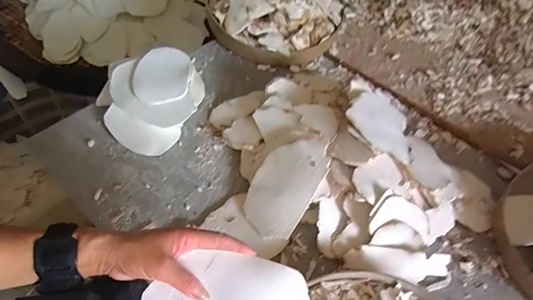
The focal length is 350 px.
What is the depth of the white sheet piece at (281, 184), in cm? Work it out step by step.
Edges: (314, 139), (262, 236)
Physical size ≈ 17.2 cm
Apparent size = √((314 − 262)² + (236 − 139)²) = 110 px
Depth = focal length × physical size ÷ apparent size = 350 × 17.2 ÷ 110 = 54.7 cm
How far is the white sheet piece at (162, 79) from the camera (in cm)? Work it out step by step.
Edges: (132, 75), (192, 75)
Physical size ≈ 10.9 cm
Apparent size = 192 − 132 = 60 px
Depth = focal length × physical size ÷ apparent size = 350 × 10.9 ÷ 60 = 63.6 cm
